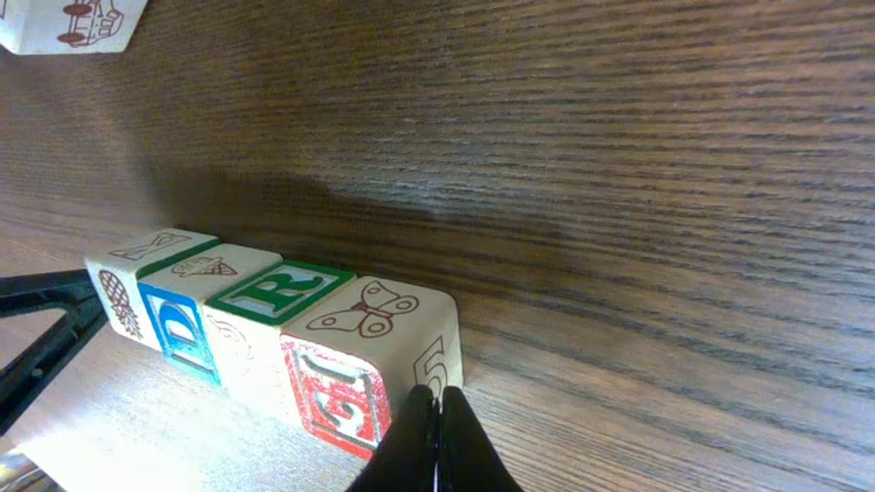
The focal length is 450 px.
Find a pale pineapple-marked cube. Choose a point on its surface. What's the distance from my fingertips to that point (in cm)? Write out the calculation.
Where the fingertips would meet: at (432, 407), depth ~ 9.5 cm
Pale pineapple-marked cube: at (134, 258), depth ~ 13.5 cm
Ahead = object depth - fingertip depth = 13.5 - 9.5 = 4.0 cm
Right of the fingertips ~ -9.2 cm
Down from the fingertips ~ -3.0 cm
Distance = sqrt(ahead**2 + right**2 + down**2) = sqrt(4.0**2 + (-9.2)**2 + (-3.0)**2) = 10.5 cm
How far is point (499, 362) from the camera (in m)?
0.109
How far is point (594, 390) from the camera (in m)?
0.098
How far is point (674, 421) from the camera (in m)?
0.091
